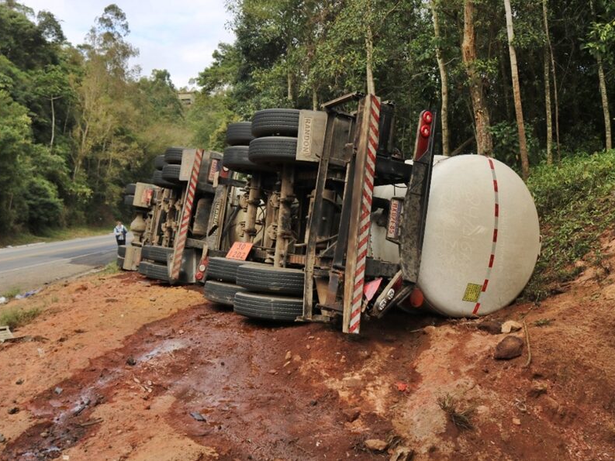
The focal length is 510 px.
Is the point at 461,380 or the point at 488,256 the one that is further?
the point at 488,256

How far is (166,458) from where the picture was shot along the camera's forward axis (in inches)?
116

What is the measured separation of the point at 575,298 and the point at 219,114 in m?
28.2

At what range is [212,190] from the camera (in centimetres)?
887

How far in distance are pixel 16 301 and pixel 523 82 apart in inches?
465

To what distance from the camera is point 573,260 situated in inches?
202

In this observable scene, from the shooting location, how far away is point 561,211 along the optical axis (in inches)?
263

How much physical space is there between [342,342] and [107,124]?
3832 cm

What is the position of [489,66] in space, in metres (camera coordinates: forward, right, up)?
(9.34, 3.35, 3.03)

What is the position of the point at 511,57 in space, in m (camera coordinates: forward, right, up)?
(9.01, 3.62, 3.07)

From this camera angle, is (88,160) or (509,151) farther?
(88,160)

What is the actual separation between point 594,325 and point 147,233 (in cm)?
966

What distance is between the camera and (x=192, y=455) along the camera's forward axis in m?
2.99

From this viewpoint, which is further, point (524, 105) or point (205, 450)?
point (524, 105)

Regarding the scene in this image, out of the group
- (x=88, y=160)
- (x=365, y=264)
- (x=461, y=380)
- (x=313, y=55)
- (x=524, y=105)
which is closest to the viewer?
(x=461, y=380)

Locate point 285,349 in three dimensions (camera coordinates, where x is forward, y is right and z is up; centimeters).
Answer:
(480, -21, -113)

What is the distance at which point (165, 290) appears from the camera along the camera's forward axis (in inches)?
336

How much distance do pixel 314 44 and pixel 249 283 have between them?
14219mm

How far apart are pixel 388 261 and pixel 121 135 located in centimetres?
4046

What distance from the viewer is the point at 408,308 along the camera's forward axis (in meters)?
5.04

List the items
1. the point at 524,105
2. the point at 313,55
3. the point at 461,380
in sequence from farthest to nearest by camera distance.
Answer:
the point at 313,55, the point at 524,105, the point at 461,380

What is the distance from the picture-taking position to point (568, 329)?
12.5 feet

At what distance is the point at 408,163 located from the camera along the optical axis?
5.39m
